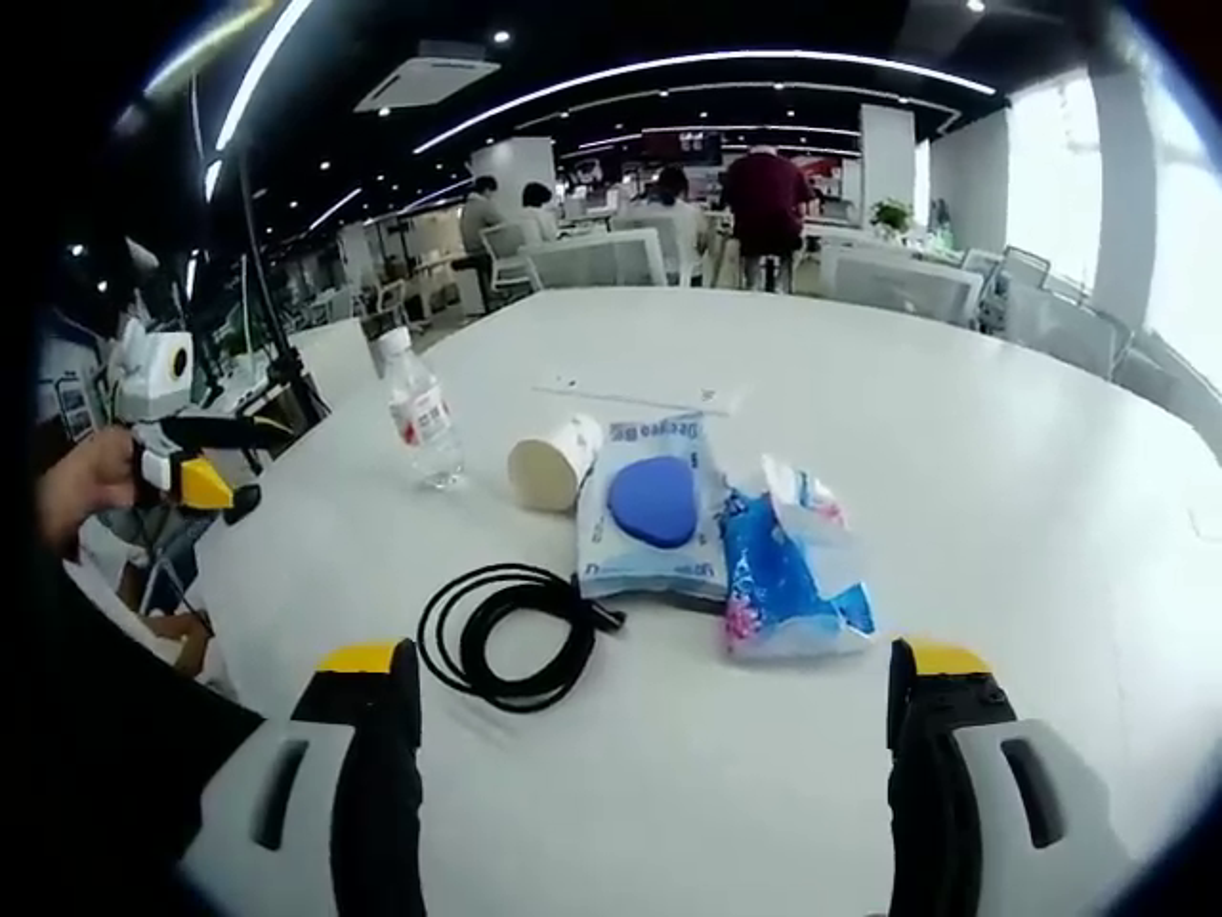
| breadth of the paper cup | 7 centimetres |
| the blue printed tissue pack at x=799, y=602 depth | 22 centimetres |
| Euclidean distance the paper cup at x=548, y=467 to the blue printed tissue pack at x=799, y=602 | 23 centimetres |
